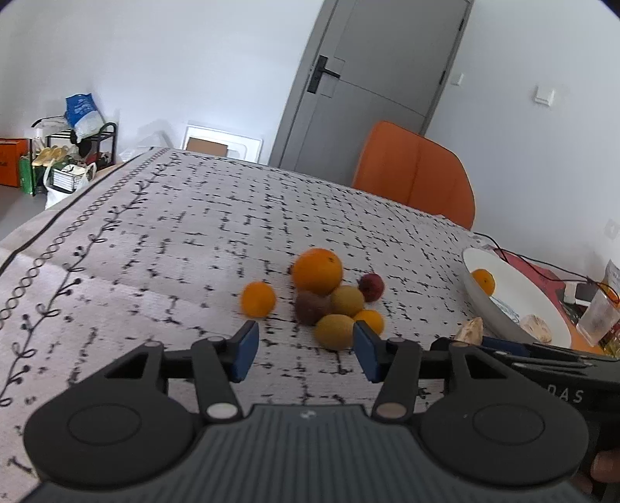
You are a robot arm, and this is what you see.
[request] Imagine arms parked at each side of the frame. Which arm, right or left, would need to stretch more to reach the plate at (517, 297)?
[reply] left
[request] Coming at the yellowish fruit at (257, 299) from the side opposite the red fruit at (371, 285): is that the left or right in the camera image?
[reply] left
